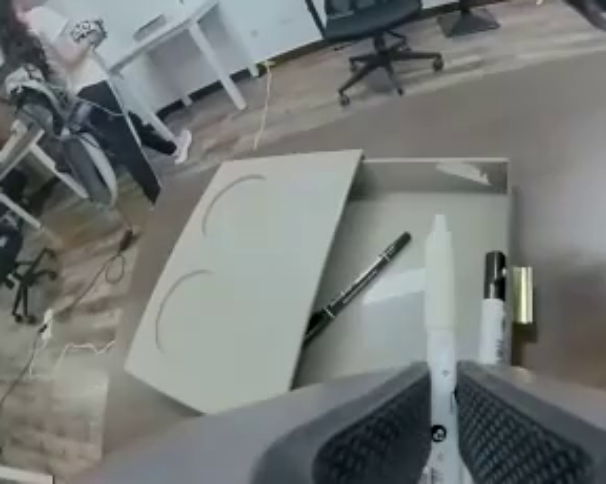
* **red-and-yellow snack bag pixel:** Not in view
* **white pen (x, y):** (442, 306)
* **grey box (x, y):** (459, 182)
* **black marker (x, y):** (491, 301)
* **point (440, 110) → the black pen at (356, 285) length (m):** 0.235
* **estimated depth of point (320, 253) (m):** 0.242
